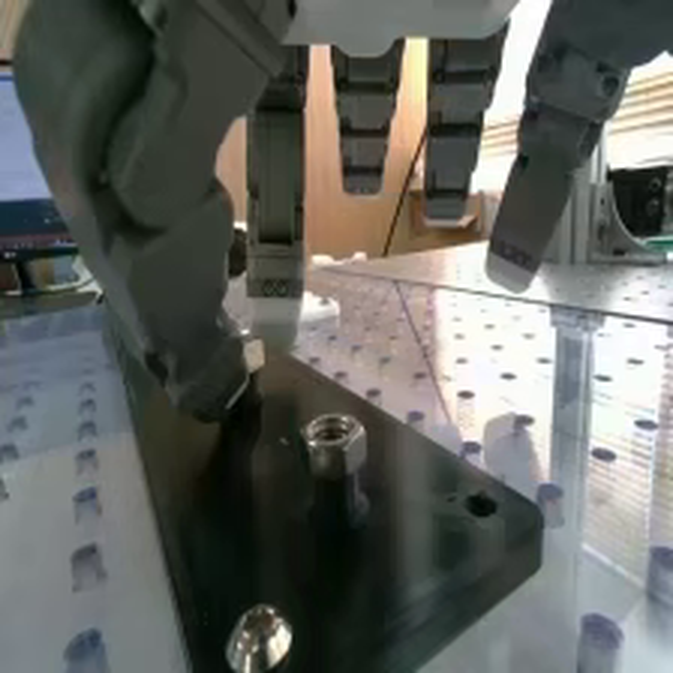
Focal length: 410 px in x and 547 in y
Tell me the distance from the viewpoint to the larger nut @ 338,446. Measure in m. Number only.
0.082

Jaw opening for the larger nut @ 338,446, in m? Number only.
0.012

